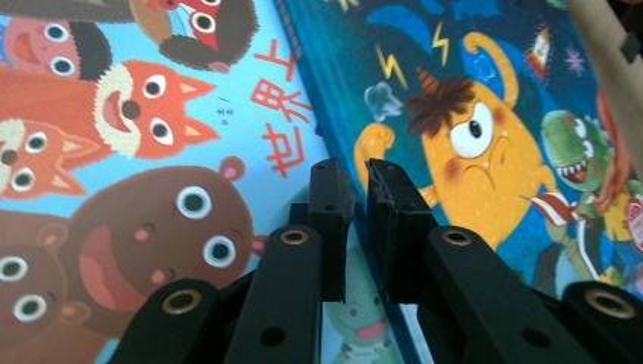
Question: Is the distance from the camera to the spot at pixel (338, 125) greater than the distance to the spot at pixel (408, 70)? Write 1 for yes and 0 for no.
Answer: 0

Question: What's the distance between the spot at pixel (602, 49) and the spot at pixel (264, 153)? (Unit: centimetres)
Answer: Approximately 36.4 cm.

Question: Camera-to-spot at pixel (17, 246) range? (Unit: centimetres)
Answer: Approximately 7.5 cm.

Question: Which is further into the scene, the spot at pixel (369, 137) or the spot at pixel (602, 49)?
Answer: The spot at pixel (602, 49).

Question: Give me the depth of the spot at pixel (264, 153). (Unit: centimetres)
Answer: Approximately 10.8 cm.

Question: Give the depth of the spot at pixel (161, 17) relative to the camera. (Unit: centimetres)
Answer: Approximately 10.2 cm.

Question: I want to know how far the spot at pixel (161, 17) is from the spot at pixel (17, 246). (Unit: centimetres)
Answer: Approximately 7.4 cm.

